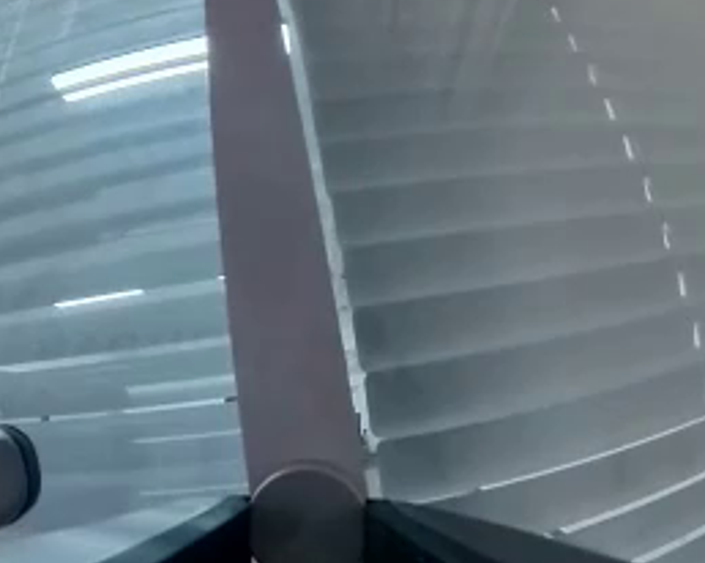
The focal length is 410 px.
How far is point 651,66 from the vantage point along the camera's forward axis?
21.2cm

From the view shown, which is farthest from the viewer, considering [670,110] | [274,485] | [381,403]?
[670,110]

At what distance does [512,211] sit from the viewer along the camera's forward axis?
0.556 feet

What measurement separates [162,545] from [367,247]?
0.121 meters

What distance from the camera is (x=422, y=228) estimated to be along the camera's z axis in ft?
0.539

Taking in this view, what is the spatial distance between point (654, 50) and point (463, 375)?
247mm

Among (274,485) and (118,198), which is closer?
(274,485)

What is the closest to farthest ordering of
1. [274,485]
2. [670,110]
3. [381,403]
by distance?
[274,485] → [381,403] → [670,110]

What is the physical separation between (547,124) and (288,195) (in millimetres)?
142

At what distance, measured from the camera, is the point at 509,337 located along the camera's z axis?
154 mm

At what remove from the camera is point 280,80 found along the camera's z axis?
0.126 metres

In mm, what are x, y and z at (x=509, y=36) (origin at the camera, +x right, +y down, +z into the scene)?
(89, -135, 208)

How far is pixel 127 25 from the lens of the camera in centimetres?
20.5

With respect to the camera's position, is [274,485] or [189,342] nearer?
[274,485]

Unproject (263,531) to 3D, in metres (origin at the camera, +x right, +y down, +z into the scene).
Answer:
(-0.022, 0.065, 0.095)

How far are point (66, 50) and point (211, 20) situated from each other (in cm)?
14.9

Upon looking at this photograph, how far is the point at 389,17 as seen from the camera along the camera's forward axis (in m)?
0.204

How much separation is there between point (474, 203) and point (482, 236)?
0.015 metres

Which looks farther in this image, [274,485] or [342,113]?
[342,113]

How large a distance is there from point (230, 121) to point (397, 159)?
0.251 feet

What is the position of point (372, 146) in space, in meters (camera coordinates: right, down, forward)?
(0.009, -0.058, 0.174)

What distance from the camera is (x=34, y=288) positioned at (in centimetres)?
15.9

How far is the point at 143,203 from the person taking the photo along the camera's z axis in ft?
0.568
